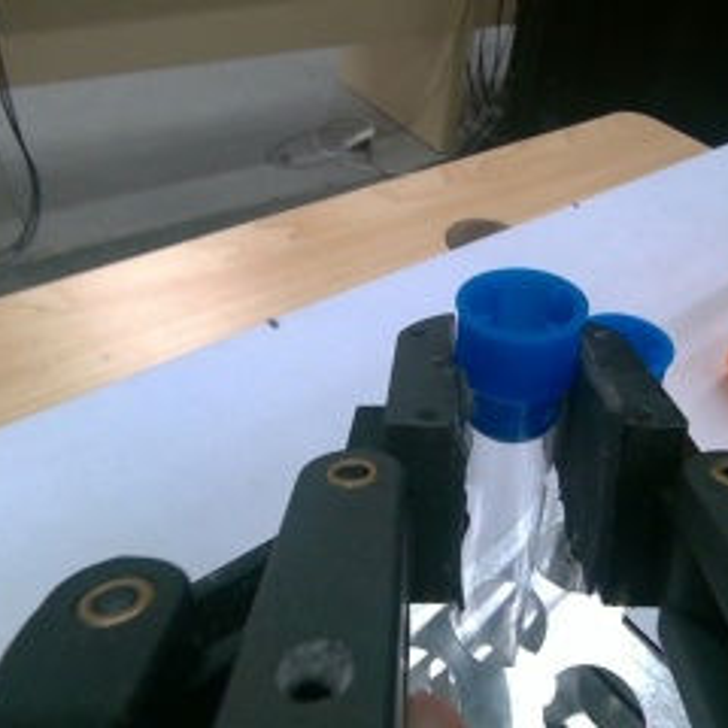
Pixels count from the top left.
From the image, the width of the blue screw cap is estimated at 0.7 in.
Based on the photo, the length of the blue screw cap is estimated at 1.1 in.
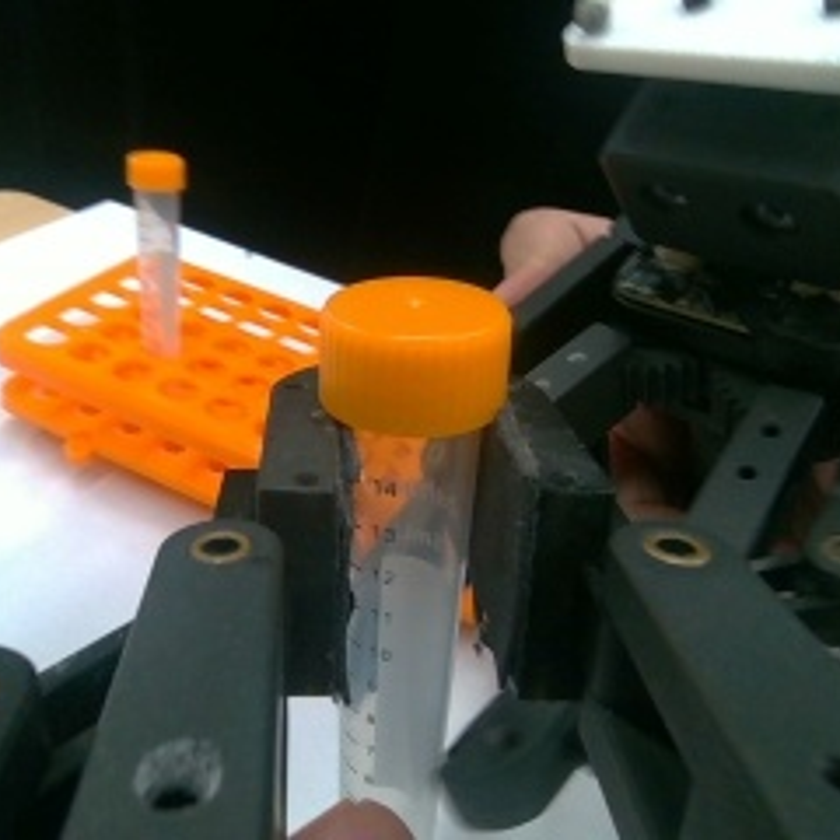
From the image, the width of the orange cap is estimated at 0.8 in.
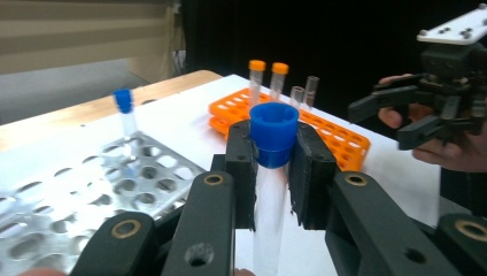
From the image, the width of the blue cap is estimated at 0.7 in.
